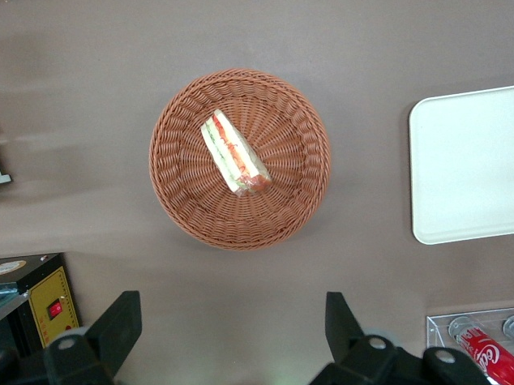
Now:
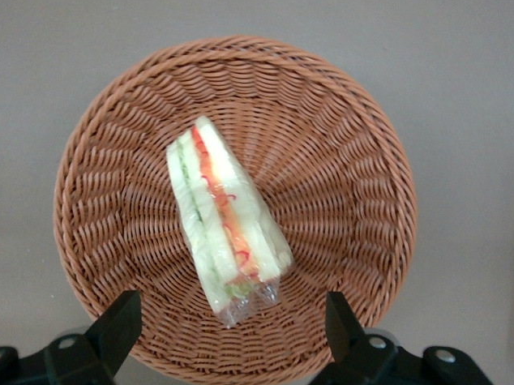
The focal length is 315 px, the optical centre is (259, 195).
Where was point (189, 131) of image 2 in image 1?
[211, 117]
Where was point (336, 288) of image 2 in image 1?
[297, 195]
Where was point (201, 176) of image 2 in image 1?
[220, 138]
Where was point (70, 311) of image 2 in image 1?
[154, 224]
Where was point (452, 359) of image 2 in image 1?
on the gripper
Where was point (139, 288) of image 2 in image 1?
[192, 205]
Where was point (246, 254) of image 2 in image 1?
[244, 167]
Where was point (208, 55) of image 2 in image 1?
[218, 80]
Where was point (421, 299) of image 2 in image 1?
[349, 200]
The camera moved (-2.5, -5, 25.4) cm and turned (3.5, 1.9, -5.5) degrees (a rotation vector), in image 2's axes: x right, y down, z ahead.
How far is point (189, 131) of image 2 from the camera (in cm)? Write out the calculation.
Same point in image 1: (211, 117)
Lens distortion: small
Without the rotation = (211, 117) rotated by (-3.5, -1.9, 5.5) degrees = (208, 132)
Shift in x = 208 − 189 = 19 px
Pixels from centre = 208 − 259 = -51 px
Depth = (focal length × move right − pixels from centre × move ahead) ÷ shift = (315 × (-2.5) − (-51) × 25.4) ÷ 19 = (-787.5 − (-1295.4)) ÷ 19 = 507.9 ÷ 19 = 26.7 cm
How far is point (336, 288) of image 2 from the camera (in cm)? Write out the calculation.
Same point in image 1: (297, 195)
Lens distortion: small
Without the rotation = (297, 195) rotated by (-3.5, -1.9, 5.5) degrees = (285, 217)
Shift in y = 217 − 288 = -71 px
Pixels from centre = 217 − 195 = 22 px
Depth = (focal length × move down − pixels from centre × move ahead) ÷ shift = (315 × (-5) − 22 × 25.4) ÷ (-71) = (-1575 − 558.8) ÷ (-71) = -2133.8 ÷ (-71) = 30.1 cm
